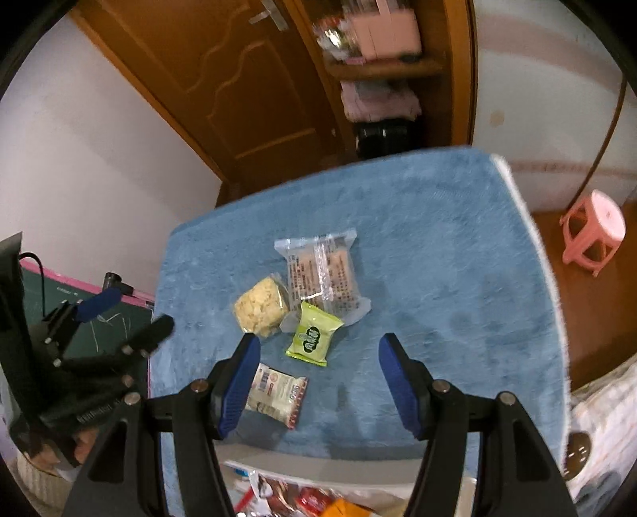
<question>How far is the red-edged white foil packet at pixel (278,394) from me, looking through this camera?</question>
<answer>26.2 cm</answer>
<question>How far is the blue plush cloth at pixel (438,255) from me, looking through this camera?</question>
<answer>27.2 cm</answer>
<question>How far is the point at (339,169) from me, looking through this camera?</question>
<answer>37.6 cm</answer>
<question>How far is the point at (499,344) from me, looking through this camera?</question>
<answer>20.9 cm</answer>
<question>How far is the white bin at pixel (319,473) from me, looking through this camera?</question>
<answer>17.2 cm</answer>
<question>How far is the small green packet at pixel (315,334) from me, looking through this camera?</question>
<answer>25.6 cm</answer>
